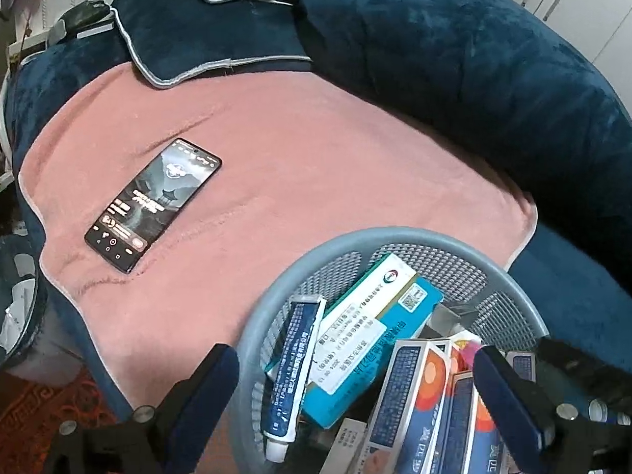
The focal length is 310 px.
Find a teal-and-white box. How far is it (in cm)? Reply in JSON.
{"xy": [370, 336], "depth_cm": 19.9}
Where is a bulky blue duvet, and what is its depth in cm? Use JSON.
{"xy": [488, 76], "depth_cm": 39.0}
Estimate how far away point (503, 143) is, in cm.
44.2
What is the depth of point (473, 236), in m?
0.393
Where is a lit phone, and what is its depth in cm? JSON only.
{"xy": [154, 206], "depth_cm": 24.8}
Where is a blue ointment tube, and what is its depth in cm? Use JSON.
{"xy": [291, 372], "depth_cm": 16.2}
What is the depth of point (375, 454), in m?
0.143
